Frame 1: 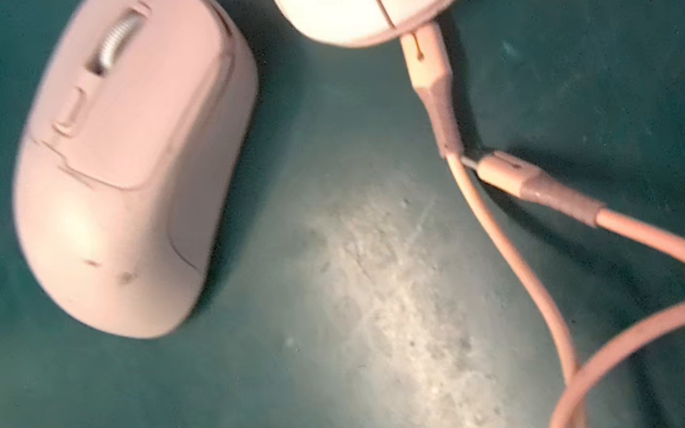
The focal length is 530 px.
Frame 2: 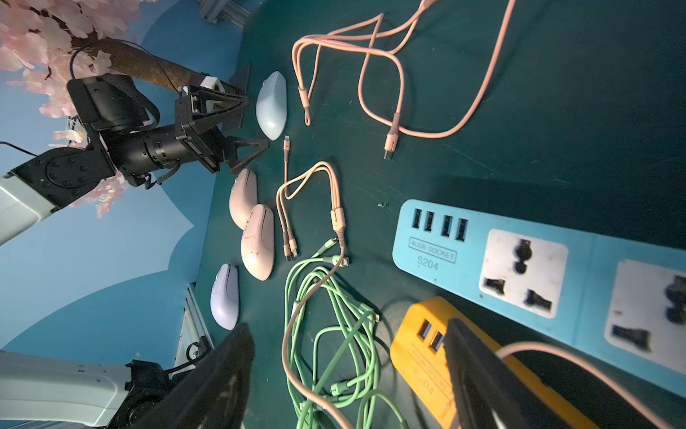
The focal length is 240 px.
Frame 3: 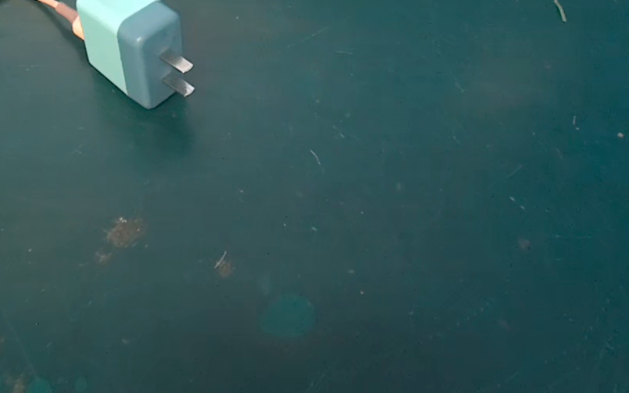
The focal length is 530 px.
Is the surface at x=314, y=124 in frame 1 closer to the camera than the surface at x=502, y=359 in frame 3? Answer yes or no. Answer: yes
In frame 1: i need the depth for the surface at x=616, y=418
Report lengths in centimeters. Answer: 11.8
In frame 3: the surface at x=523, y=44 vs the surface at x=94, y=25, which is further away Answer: surface at x=523, y=44
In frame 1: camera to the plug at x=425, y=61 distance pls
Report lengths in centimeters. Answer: 13.1
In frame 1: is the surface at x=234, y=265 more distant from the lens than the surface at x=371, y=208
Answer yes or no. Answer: yes
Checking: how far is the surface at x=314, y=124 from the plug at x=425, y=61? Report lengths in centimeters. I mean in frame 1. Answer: 4.3
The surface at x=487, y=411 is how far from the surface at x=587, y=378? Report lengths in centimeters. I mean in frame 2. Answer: 9.6
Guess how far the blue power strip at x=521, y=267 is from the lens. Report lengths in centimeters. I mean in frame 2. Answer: 12.7
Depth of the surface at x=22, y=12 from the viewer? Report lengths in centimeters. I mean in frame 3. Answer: 26.4
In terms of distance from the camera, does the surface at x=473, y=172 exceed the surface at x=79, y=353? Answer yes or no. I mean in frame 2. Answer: no
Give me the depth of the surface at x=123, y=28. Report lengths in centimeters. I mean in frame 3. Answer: 21.3
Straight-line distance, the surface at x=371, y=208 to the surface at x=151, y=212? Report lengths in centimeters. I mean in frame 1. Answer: 5.9
